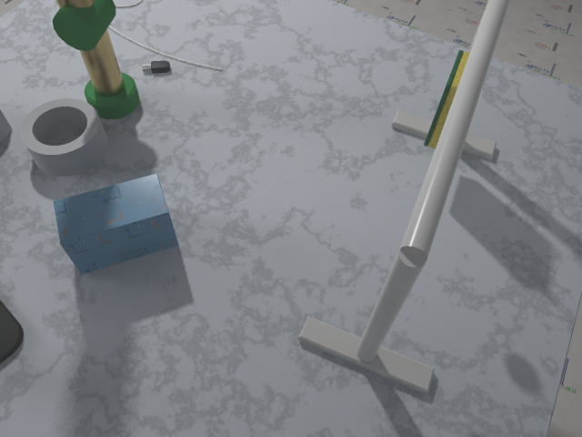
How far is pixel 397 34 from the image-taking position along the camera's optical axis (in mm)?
943

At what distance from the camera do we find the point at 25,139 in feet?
2.345

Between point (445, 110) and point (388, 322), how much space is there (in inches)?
11.66

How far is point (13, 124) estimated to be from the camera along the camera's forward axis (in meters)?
0.793

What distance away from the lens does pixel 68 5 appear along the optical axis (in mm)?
653

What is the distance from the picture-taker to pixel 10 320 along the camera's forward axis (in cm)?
61.2

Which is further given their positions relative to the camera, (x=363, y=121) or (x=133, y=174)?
(x=363, y=121)

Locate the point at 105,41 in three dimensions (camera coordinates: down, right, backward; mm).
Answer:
(-246, -259, -712)

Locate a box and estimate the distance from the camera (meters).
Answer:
[115,224], 0.607 meters

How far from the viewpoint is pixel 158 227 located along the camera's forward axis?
24.99 inches

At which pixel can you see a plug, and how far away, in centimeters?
[156, 66], 85.7 centimeters

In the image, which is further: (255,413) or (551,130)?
(551,130)

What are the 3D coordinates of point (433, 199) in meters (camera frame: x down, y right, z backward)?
(-0.015, 0.117, -0.419)

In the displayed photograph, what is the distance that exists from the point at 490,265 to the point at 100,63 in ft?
2.007

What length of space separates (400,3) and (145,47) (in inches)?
78.42

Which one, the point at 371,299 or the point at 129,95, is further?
the point at 129,95

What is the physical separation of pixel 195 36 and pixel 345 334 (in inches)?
23.85

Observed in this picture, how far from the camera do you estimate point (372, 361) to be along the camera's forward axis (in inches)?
23.49

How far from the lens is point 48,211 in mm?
708
